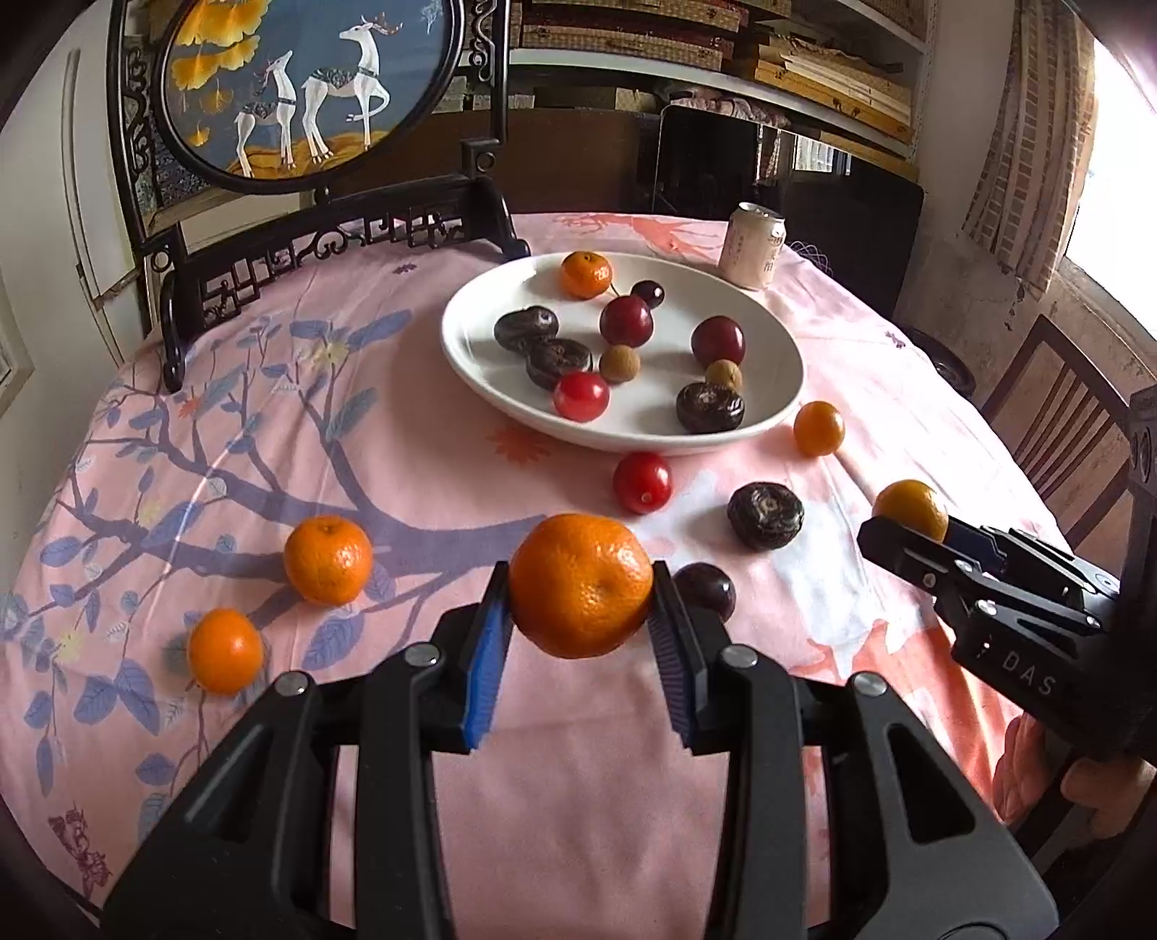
1. Comparing closeness to the camera, which of these claims is accurate: the dark wrinkled fruit near (x=764, y=515) is nearer or the mandarin near (x=580, y=584) is nearer?
The mandarin is nearer
2. Rotate the picture so its right edge becomes the top. Is the tomato near (x=643, y=482) now above or below the orange near (x=818, y=427)?
Below
3. To hold on to the orange near (x=818, y=427) with a single half-width crop, which side should I cut away, left or right?
Left
